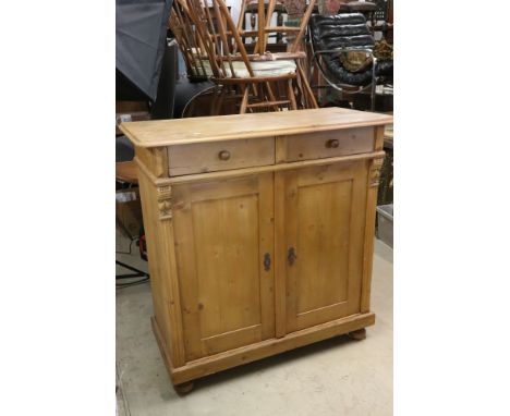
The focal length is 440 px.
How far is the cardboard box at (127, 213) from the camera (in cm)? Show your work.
Edge pixels: (126, 188), (132, 239)
True span ≈ 32.7 cm
Span in pixels = √((132 - 126)² + (239 - 188)²) = 51 px
Depth = focal length × true span / span in pixels = 440 × 32.7 / 51 = 282.1 cm
